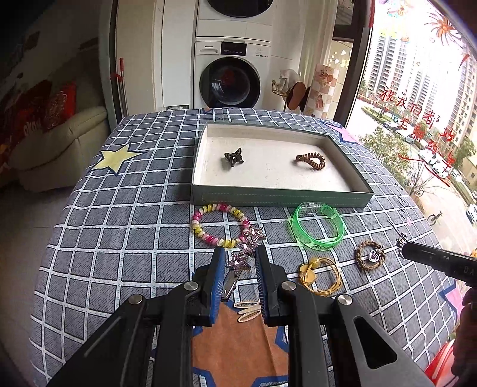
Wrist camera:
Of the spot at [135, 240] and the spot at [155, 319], the spot at [155, 319] is higher.
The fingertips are 6.6 cm off the table.
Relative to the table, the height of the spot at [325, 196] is 2.5 cm.
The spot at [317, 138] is 2.0 cm above the table.
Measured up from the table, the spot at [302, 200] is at 1.6 cm.
